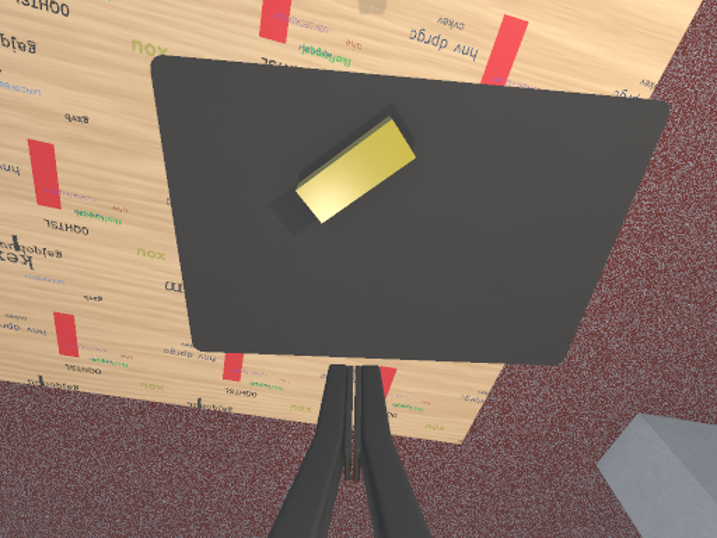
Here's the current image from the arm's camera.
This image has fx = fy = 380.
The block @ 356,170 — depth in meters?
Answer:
Maybe 0.361 m.
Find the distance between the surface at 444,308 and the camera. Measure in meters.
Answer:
It's roughly 0.472 m from the lens.
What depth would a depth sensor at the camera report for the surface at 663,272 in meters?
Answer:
About 1.188 m from the camera.
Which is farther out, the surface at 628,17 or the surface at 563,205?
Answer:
The surface at 563,205 is farther.
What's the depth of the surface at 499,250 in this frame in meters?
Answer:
The camera is 0.437 m from the surface at 499,250.
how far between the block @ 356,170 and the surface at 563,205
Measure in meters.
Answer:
Just about 0.233 m.
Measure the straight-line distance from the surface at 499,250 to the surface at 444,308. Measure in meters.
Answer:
That's roughly 0.097 m.
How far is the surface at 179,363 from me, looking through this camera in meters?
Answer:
The camera is 0.498 m from the surface at 179,363.
